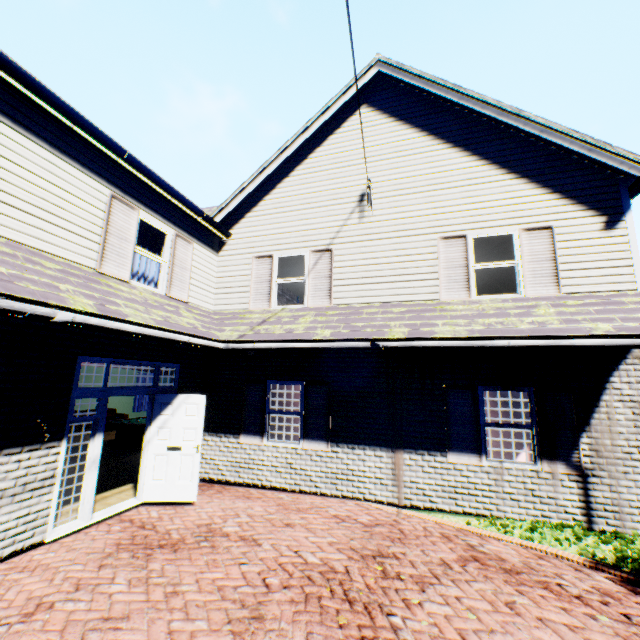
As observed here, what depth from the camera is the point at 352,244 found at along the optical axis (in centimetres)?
841

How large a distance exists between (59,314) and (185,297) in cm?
408

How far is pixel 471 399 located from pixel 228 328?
19.4ft

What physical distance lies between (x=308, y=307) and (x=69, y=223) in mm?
5140

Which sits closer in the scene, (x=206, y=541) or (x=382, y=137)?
(x=206, y=541)

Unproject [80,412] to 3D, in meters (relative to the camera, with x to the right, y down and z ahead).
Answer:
(-10.90, 4.21, 14.57)

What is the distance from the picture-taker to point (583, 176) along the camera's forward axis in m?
7.06

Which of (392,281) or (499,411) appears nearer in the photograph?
(392,281)

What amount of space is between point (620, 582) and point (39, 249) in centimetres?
957

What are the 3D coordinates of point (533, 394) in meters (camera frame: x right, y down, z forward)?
(4.38, 1.53, 6.57)

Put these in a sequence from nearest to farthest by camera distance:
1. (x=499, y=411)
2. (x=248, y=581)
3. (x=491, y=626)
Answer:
(x=491, y=626), (x=248, y=581), (x=499, y=411)

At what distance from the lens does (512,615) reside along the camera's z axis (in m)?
3.52

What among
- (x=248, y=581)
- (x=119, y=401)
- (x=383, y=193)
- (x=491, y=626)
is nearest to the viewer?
(x=491, y=626)

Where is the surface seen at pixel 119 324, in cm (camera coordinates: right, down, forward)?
(-302, 7, 482)

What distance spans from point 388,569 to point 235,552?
230 cm

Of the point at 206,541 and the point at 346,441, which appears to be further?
the point at 346,441

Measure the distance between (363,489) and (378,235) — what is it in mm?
6107

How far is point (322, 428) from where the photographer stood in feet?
25.3

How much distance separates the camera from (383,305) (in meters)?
7.77

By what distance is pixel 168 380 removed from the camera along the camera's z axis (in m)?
20.8

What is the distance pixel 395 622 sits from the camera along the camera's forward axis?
3426mm

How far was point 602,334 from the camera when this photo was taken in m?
5.38

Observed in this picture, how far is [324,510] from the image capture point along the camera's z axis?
6.64m
